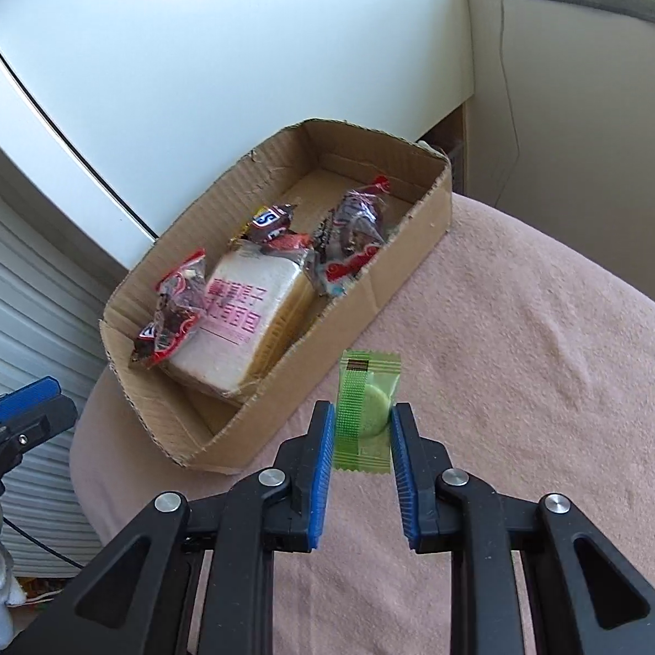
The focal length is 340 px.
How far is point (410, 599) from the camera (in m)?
0.152
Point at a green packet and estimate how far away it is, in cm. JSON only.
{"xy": [369, 374], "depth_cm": 12.9}
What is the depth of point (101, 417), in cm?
26.7
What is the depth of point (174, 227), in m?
0.249
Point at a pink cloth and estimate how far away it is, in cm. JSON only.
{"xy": [571, 387], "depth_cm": 18.3}
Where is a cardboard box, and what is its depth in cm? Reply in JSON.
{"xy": [308, 163], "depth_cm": 31.0}
